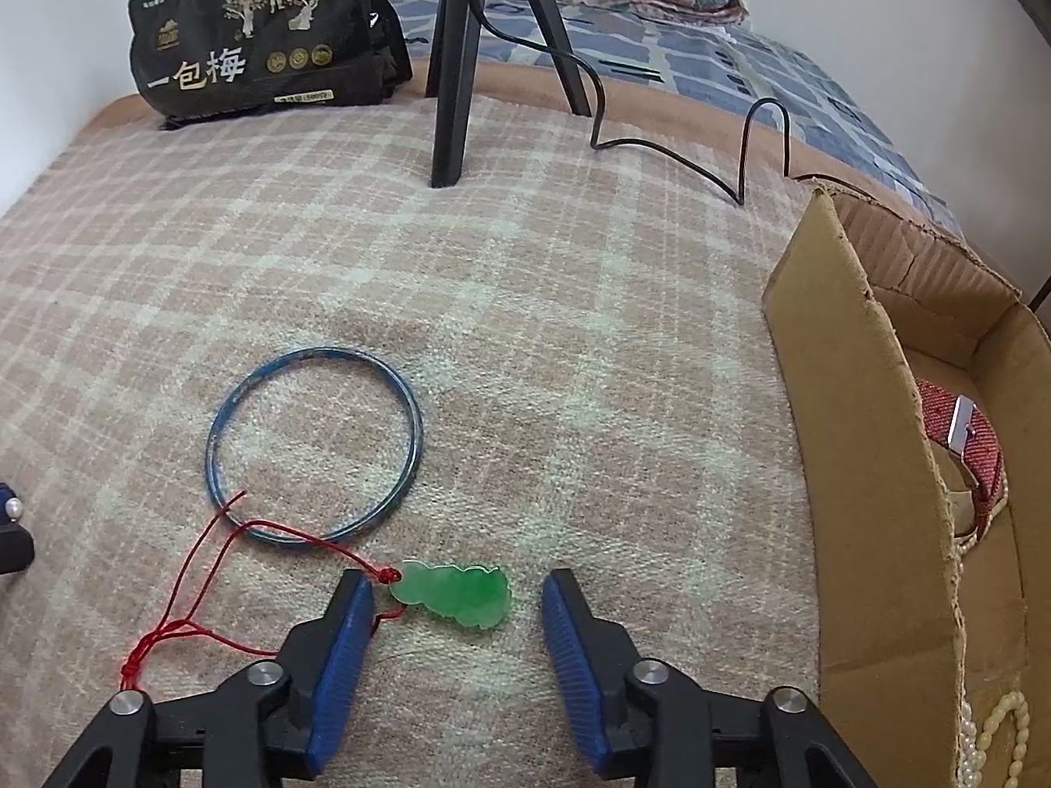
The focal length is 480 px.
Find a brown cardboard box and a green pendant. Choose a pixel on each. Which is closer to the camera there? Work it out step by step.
Brown cardboard box: pixel (851, 276), depth ≈ 9.4 cm
Green pendant: pixel (474, 596), depth ≈ 11.8 cm
Comparison: 9.4 < 11.8
Closer to the camera: brown cardboard box
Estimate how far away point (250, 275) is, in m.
0.182
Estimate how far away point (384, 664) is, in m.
0.113
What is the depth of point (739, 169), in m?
0.221
